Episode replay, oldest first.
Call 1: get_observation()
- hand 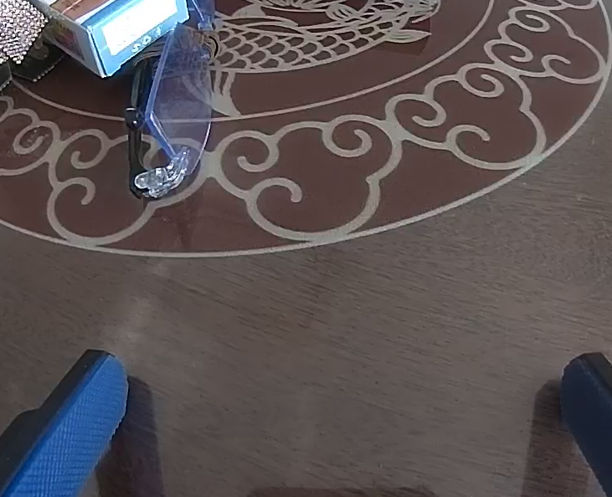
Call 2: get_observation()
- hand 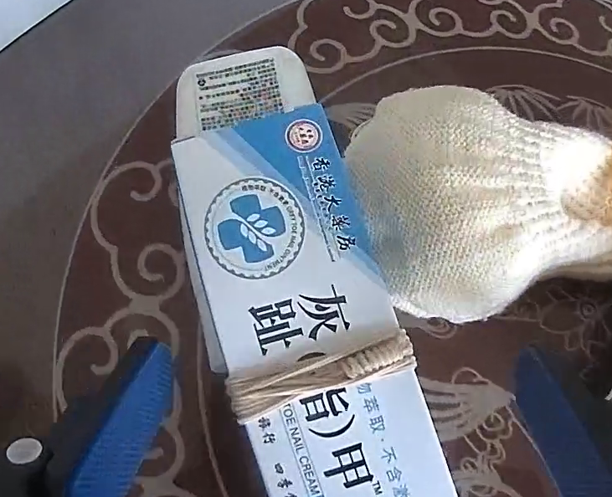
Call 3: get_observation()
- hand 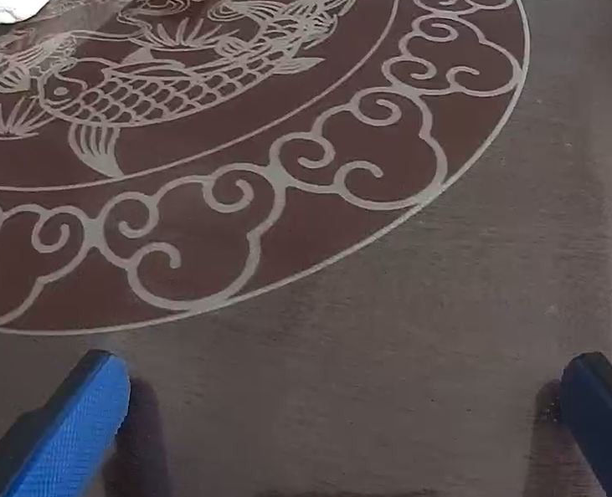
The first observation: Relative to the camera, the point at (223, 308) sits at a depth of 12.7 centimetres.
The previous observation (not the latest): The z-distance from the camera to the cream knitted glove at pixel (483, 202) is 12.1 centimetres.
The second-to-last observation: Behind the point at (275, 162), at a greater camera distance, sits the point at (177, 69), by 7.1 centimetres.
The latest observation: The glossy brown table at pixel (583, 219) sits 13.4 centimetres from the camera.
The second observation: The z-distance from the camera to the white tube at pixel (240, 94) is 16.8 centimetres.
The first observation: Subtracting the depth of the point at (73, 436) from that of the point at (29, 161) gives 7.1 centimetres.
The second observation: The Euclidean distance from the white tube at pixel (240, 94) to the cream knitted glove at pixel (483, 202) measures 9.1 centimetres.
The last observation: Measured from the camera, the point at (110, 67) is 18.5 centimetres away.
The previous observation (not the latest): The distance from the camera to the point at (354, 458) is 10.5 centimetres.
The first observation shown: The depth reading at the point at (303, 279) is 13.1 centimetres.
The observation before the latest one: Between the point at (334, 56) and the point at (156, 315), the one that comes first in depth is the point at (156, 315).
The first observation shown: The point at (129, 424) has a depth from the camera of 11.2 centimetres.
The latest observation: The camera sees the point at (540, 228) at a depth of 13.4 centimetres.
